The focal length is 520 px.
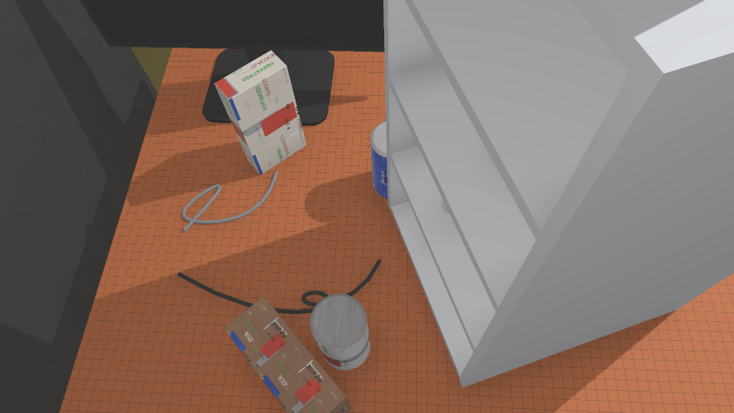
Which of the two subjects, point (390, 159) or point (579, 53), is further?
point (390, 159)

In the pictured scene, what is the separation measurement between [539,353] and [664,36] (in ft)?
1.735

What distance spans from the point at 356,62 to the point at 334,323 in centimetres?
53.6

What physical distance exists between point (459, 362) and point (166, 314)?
16.30 inches

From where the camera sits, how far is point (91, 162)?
0.930 metres

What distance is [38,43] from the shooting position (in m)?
0.791

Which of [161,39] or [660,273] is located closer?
[660,273]

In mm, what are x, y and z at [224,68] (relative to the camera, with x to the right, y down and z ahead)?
(-260, -252, 954)

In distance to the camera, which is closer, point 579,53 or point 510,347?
point 579,53

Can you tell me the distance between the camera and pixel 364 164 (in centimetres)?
85.1

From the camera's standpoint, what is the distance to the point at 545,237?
29.7 cm

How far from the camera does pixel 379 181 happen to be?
2.558 feet

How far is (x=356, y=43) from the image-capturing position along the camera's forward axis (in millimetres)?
827

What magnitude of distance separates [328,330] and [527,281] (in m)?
0.309

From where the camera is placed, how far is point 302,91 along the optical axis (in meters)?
0.919

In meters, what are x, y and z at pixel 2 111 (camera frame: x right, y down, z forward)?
(-0.503, -0.131, 0.722)

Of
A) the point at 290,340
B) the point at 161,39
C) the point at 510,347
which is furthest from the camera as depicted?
the point at 161,39

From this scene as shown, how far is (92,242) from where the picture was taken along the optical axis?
94.0 cm

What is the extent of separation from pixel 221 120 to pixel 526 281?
0.686m

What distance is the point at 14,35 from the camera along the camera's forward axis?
740mm

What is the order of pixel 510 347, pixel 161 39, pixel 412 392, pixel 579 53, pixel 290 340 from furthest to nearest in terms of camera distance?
pixel 161 39
pixel 412 392
pixel 290 340
pixel 510 347
pixel 579 53

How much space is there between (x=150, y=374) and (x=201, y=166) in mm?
334

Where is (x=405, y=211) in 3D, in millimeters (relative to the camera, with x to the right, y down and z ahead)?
(59, 8, 791)
